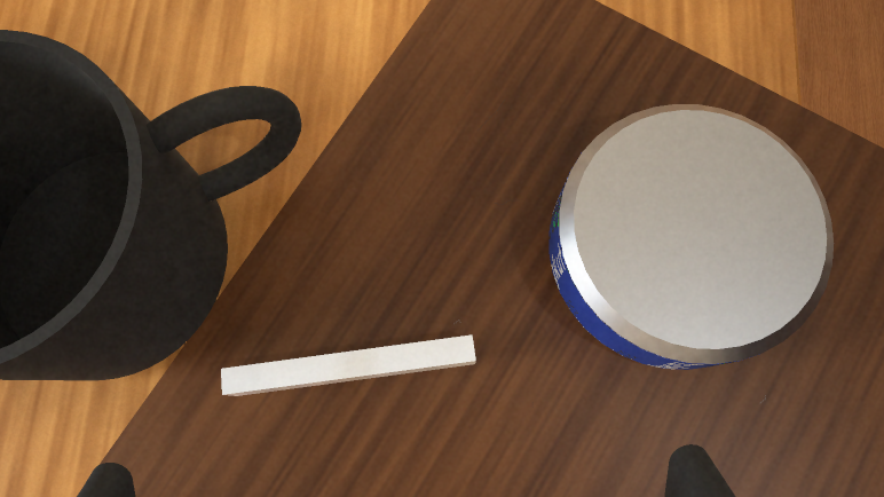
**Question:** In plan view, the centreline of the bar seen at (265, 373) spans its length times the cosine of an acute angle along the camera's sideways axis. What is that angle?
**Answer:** 8°

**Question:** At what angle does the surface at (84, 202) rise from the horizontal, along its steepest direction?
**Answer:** 0°

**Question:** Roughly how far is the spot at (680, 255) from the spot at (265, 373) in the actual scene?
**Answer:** 13.8 cm

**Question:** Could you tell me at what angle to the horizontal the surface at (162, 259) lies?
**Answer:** 88°

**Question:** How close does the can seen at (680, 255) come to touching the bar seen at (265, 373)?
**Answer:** 3.5 cm

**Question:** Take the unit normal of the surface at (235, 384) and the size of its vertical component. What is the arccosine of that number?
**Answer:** 0°

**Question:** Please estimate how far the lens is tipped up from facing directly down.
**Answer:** 13°

